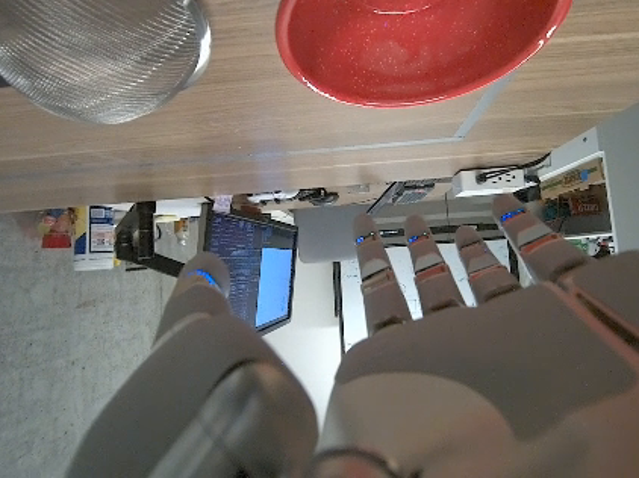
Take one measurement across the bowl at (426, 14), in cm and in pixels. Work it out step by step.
True size ≈ 15.7 cm
Opposite edges: (276, 21), (562, 21)
Size in pixels = 562 - 276 = 286 px
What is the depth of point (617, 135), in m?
1.520
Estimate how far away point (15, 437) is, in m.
1.031
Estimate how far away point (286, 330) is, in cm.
251.9
